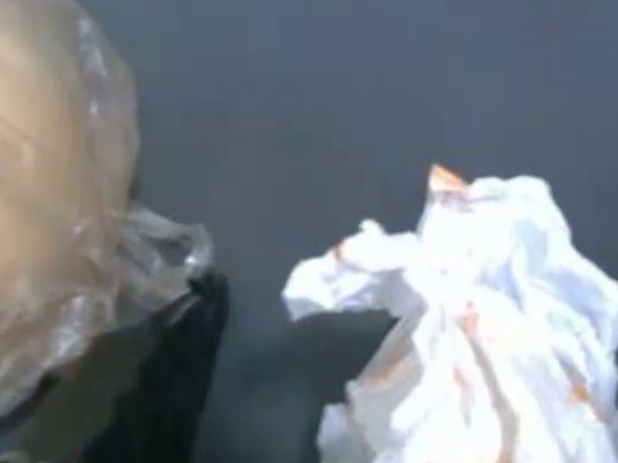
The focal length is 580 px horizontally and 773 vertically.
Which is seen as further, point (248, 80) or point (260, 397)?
point (248, 80)

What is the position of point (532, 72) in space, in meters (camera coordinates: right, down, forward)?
(0.058, -0.031, 0.146)

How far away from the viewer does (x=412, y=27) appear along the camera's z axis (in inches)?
6.08

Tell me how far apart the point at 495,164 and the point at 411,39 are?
0.04 meters

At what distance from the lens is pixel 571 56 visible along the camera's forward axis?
5.89 inches

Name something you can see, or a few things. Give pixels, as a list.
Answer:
- crumpled white tissue ball (485,450)

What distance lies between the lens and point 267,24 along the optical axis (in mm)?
155

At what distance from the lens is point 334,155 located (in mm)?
132

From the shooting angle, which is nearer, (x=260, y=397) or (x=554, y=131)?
(x=260, y=397)

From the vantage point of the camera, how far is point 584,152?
13.2 centimetres

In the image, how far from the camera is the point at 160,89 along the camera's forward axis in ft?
0.48

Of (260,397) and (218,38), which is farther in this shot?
(218,38)

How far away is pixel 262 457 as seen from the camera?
0.337ft

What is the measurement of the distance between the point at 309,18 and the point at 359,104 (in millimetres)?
28

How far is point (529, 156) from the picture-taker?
132 mm

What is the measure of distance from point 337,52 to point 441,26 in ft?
0.10

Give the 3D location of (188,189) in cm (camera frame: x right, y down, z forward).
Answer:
(-2.6, -0.6, 13.1)

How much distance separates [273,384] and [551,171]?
0.241 feet
